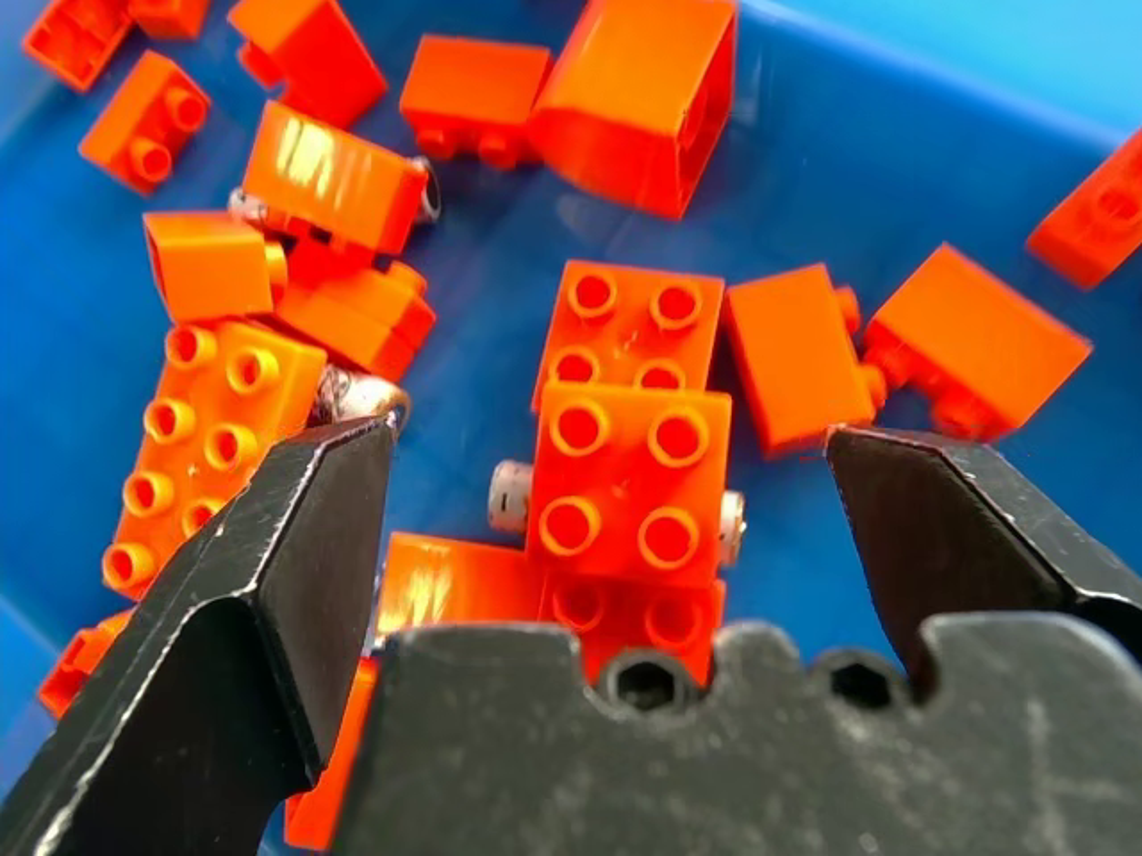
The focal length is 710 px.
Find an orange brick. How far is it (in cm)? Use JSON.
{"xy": [628, 325], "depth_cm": 13.0}
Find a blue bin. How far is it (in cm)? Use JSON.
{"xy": [902, 125], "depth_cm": 14.5}
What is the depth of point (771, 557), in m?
0.133
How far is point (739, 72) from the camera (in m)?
0.157
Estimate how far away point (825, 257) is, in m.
0.145
